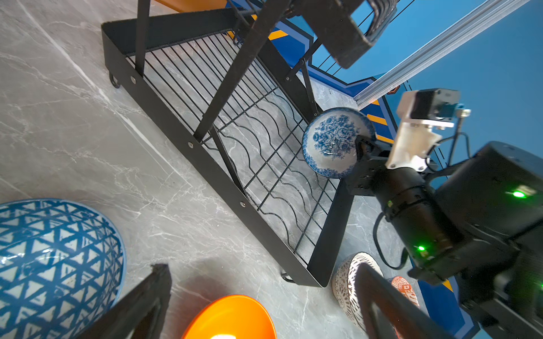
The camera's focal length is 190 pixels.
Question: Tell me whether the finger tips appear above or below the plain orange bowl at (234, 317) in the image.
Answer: Above

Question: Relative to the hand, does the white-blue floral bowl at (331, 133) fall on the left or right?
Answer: Right

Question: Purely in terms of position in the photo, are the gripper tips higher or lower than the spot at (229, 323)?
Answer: Higher

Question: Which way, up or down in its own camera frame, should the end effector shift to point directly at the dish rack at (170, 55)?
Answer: Up

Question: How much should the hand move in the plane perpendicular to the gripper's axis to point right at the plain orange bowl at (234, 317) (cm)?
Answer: 3.3 centimeters left, 15.9 centimeters down

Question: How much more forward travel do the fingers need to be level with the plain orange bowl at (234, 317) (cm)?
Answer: Approximately 6.3 centimeters

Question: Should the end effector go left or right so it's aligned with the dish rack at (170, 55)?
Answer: Left

